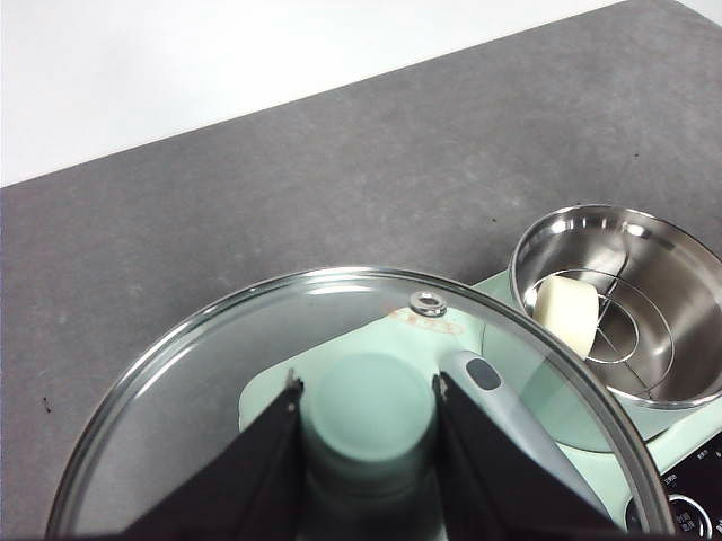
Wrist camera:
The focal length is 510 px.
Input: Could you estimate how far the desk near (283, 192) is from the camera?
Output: Around 57.4 cm
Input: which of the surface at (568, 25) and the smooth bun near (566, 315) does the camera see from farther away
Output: The surface at (568, 25)
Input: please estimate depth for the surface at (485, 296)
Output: Around 18.0 cm
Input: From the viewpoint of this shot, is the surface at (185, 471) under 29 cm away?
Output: Yes
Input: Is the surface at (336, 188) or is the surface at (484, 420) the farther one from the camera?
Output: The surface at (336, 188)
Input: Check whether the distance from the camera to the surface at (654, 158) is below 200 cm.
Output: Yes
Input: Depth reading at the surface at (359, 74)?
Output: Around 69.5 cm
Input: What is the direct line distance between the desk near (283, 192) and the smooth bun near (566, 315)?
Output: Around 34.4 cm
